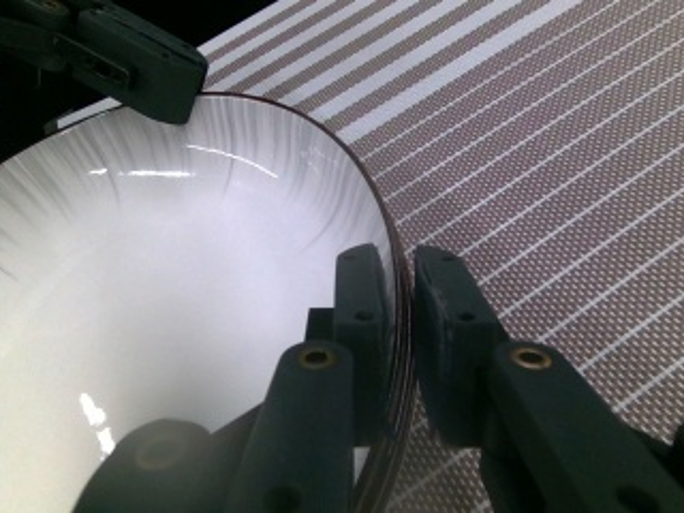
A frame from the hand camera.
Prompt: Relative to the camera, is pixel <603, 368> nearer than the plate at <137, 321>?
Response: Yes.

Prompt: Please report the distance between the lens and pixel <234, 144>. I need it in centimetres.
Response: 17 centimetres.

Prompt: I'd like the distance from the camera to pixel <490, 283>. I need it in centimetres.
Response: 15 centimetres.

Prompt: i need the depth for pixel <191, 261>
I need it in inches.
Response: 7 inches.

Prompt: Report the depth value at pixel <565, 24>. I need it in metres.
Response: 0.21 metres.

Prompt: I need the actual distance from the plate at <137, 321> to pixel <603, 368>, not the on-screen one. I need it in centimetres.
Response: 15 centimetres.

